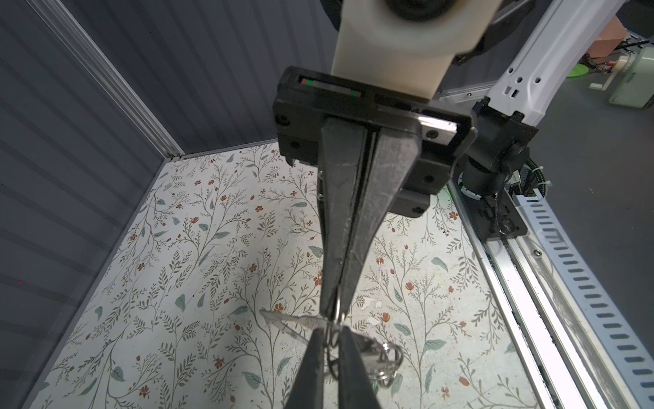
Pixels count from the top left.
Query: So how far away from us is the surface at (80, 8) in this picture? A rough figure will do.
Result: 19in
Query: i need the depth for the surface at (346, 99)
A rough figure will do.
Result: 5in
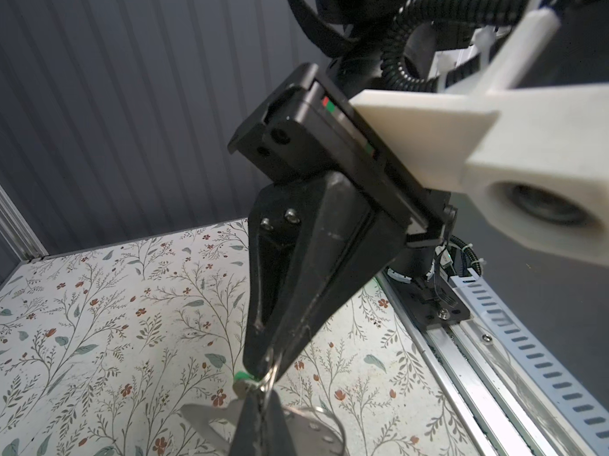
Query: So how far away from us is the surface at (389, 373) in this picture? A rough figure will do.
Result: 14in
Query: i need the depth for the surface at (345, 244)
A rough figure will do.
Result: 5in
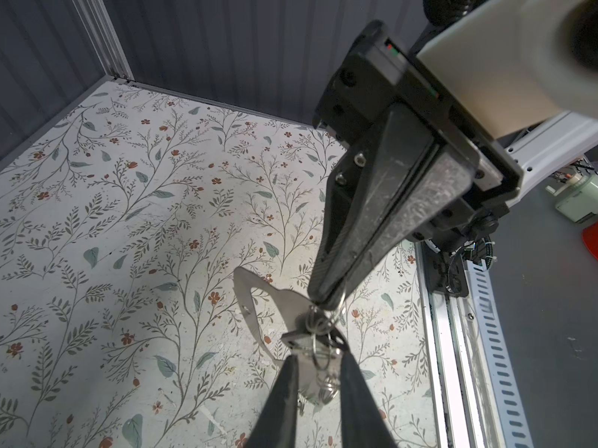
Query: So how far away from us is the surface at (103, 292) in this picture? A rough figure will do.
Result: 14in
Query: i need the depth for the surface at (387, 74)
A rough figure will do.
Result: 4in
